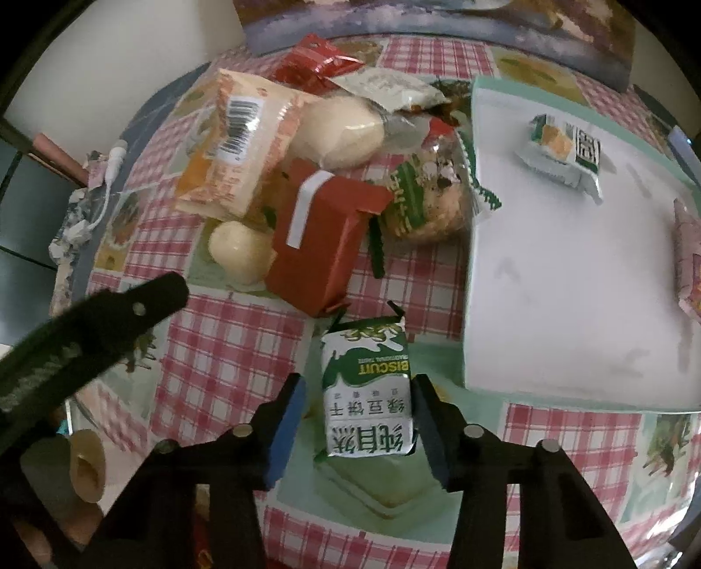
Q: What's the 3D distance the green biscuit pack at (367,394) to the white tray at (568,284)? Roughly is fine.
A: Approximately 13 cm.
Q: At what distance from the camera does the green biscuit pack at (367,394) appear? Roughly is fine.
A: Approximately 11 cm.
Q: i need the depth for the spot at (367,476)
Roughly is fine.
A: Approximately 13 cm.
Q: How far into the scene is the white tray at (568,284), counting from the camera? Roughly is fine.
A: Approximately 12 cm.
Q: what is distance between the spot at (333,263) and the spot at (294,341)
Roughly is fine.
A: Approximately 6 cm.
Q: Please determine how far apart the spot at (447,249) and the spot at (420,415) are. Roughly is fine.
A: Approximately 10 cm.
Q: Say the depth of the spot at (364,107). Roughly is fine.
A: Approximately 14 cm.
Q: What distance is the spot at (420,415) from the camera at? Roughly is fine.
A: Approximately 10 cm.
